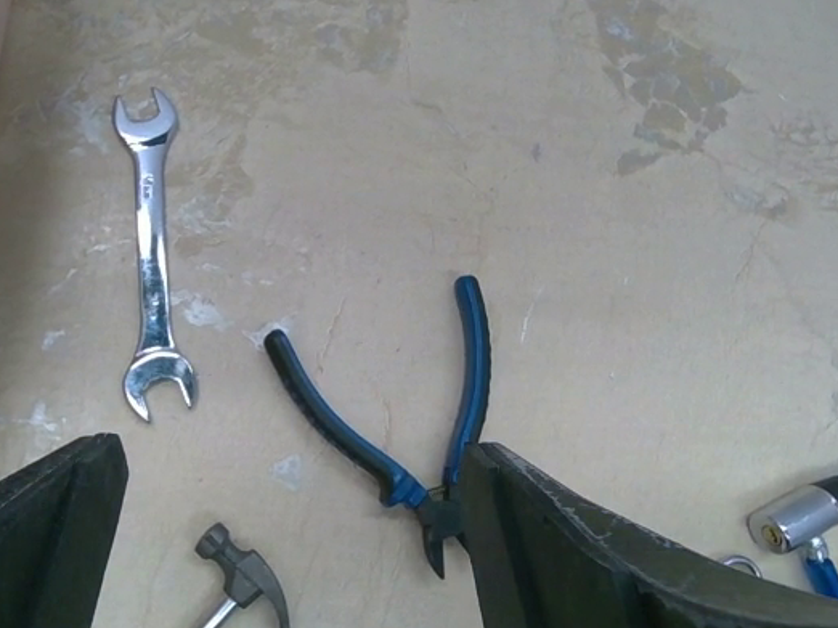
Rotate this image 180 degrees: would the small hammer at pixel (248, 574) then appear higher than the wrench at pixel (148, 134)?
yes
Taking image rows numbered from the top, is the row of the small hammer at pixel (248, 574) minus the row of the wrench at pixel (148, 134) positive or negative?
positive
